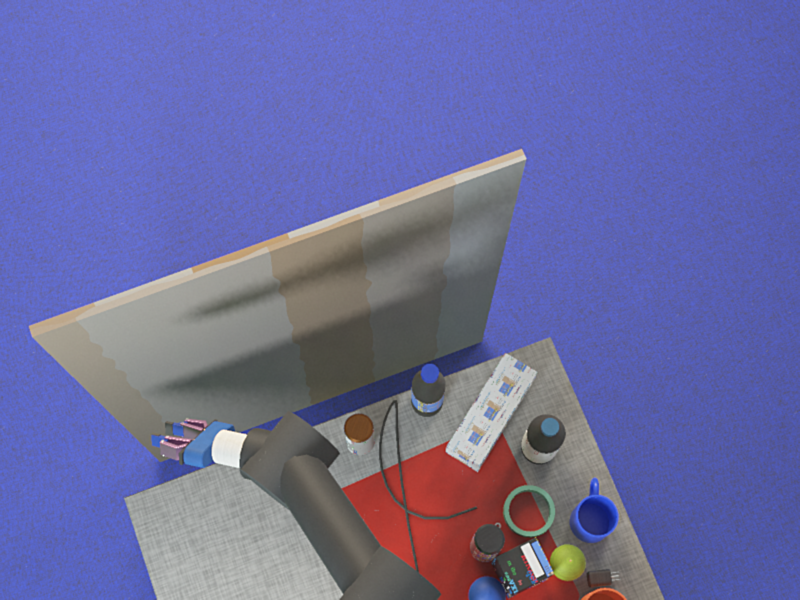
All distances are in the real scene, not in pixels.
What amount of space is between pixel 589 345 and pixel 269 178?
954 mm

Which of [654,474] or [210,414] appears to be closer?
[210,414]

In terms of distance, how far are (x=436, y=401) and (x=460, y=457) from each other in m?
0.130

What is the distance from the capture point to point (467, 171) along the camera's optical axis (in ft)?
7.244

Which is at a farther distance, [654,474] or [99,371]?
[654,474]

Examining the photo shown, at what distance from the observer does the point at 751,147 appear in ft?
11.543

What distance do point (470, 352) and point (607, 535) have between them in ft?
3.583

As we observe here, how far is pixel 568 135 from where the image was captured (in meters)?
3.527

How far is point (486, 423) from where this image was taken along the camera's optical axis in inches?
93.29

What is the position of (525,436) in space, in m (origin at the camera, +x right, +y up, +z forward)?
(0.224, -0.244, 2.337)

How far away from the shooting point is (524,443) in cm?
236.0

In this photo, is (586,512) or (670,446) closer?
(586,512)

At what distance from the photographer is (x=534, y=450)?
231.2 centimetres

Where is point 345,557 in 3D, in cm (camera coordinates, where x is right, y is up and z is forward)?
(-7.8, -36.9, 187.1)

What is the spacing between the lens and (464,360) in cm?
334.6

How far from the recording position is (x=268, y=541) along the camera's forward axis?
237.3 centimetres

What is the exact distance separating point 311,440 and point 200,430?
0.219 metres
